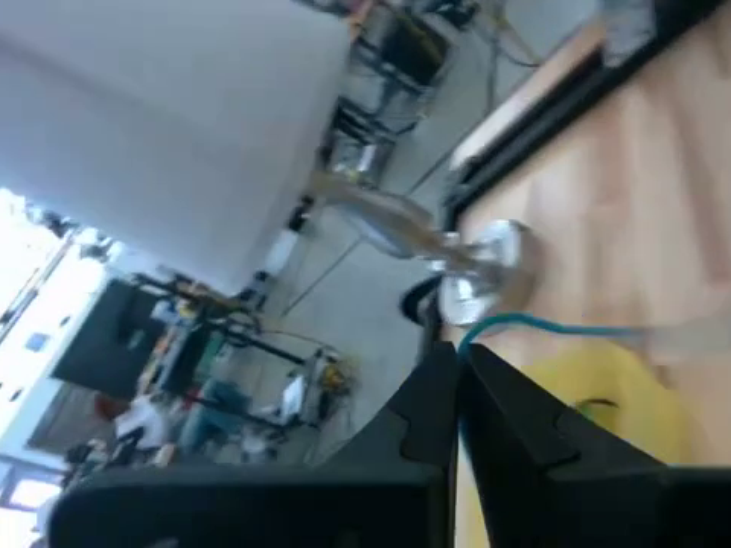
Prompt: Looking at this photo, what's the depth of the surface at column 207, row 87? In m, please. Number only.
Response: 0.32

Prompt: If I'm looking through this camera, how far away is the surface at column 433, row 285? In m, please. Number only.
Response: 0.63

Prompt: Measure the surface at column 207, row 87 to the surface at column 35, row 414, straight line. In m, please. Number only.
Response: 4.62

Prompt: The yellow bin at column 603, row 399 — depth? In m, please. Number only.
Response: 0.33

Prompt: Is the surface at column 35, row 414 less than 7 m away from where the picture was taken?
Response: yes

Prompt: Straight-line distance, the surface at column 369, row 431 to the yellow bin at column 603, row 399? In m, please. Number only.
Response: 0.32

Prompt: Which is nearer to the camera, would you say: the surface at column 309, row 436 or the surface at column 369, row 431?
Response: surface at column 369, row 431

